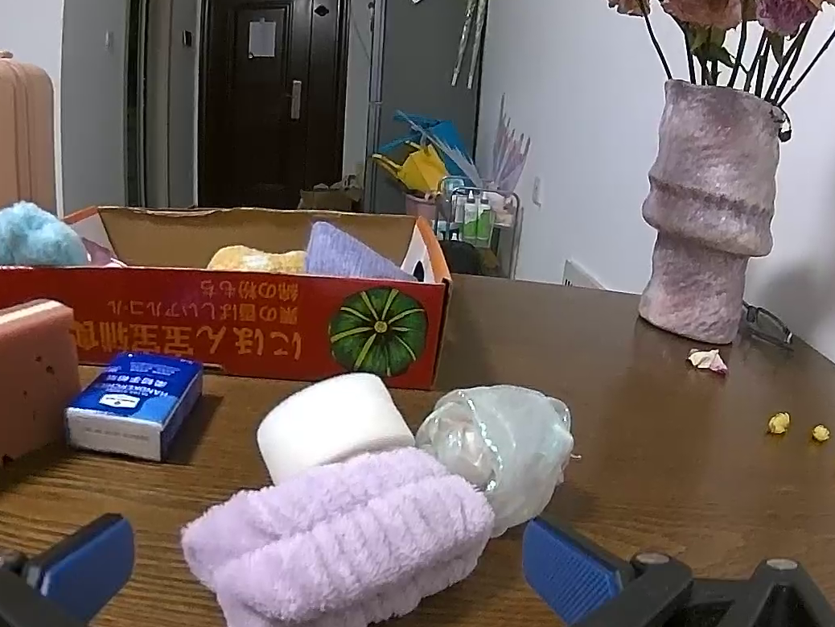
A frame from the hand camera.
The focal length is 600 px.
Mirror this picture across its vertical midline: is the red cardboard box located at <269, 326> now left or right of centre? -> right
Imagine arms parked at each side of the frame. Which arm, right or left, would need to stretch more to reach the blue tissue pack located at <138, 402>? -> right
